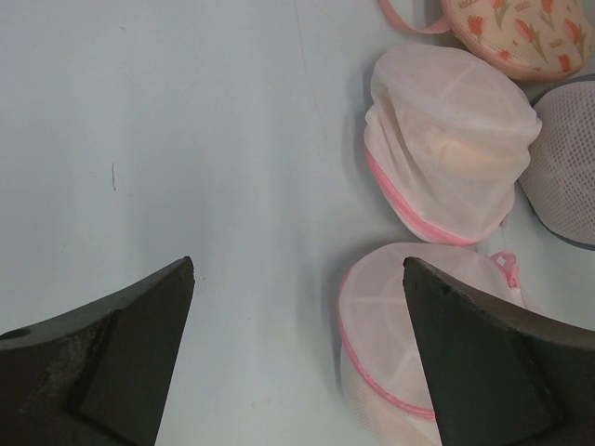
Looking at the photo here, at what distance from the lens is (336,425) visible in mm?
340

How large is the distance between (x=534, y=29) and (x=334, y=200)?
0.273 metres

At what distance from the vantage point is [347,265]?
35.6 cm

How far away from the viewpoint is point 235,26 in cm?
36.1

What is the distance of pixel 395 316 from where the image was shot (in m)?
0.281

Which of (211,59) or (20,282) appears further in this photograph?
(211,59)

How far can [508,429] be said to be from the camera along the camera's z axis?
3.08 inches

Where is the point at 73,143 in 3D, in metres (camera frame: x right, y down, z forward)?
(-0.203, -0.073, 0.322)

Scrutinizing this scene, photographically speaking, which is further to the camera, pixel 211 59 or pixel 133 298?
pixel 211 59

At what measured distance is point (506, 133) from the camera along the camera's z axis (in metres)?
0.304

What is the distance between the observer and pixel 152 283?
113 mm

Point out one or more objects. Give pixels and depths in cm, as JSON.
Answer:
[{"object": "pouches", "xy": [379, 311], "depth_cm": 28.6}]

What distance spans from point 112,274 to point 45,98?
170mm

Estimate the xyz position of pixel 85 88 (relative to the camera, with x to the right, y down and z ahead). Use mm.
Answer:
(-197, -125, 329)

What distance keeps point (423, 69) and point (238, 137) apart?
0.177m

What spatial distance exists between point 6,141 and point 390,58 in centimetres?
35.1

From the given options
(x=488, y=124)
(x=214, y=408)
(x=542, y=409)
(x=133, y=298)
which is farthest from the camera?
(x=214, y=408)

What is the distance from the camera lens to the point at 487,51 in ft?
1.147
